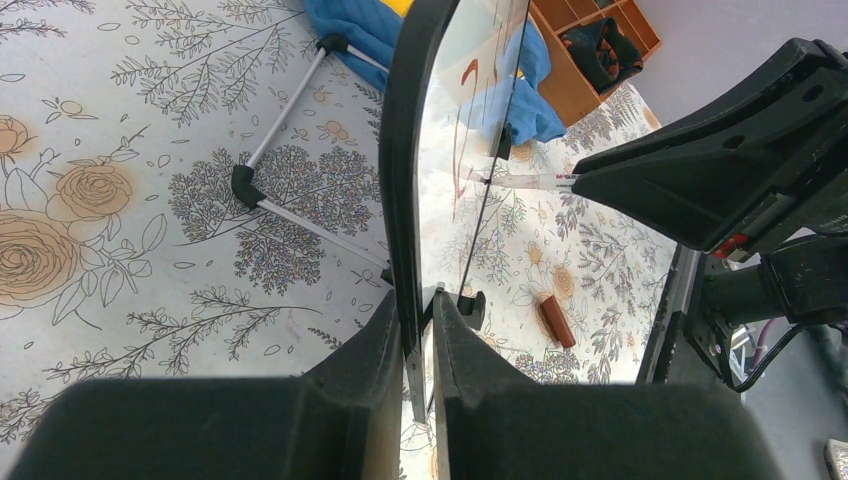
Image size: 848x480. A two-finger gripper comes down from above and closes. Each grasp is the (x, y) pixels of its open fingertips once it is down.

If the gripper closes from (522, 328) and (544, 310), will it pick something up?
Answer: No

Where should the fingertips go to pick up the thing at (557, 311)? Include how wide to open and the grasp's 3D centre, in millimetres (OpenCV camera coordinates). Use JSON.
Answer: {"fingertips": [[535, 334], [568, 310]], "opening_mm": 51, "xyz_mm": [101, 62, 343]}

